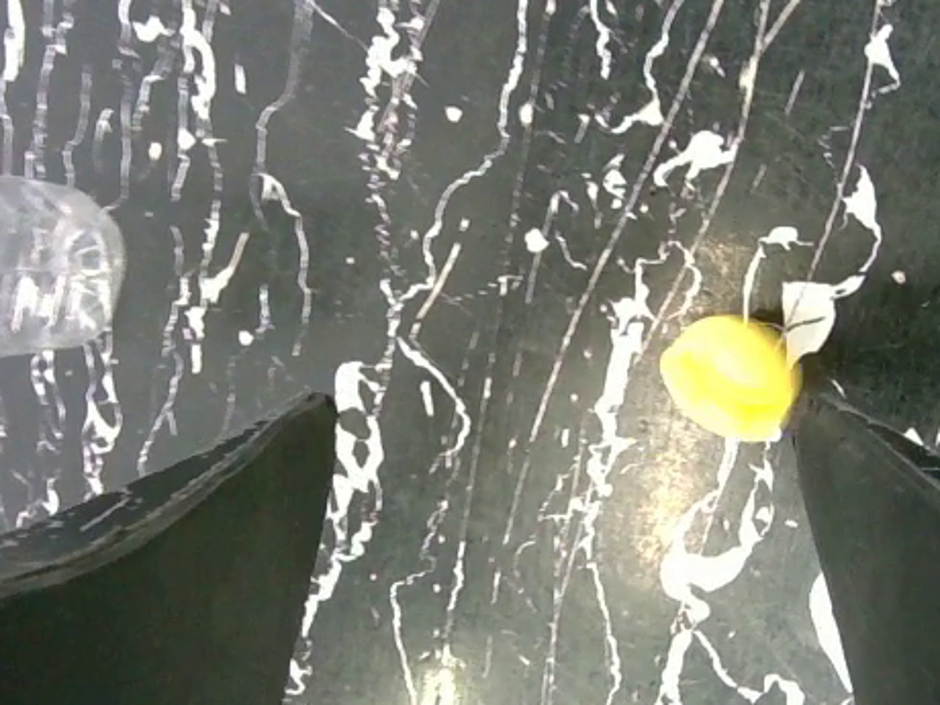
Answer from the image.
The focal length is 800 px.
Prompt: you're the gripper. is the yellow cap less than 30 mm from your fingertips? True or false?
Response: false

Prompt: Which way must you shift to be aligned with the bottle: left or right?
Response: left

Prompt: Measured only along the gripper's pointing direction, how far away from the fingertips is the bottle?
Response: 133 mm

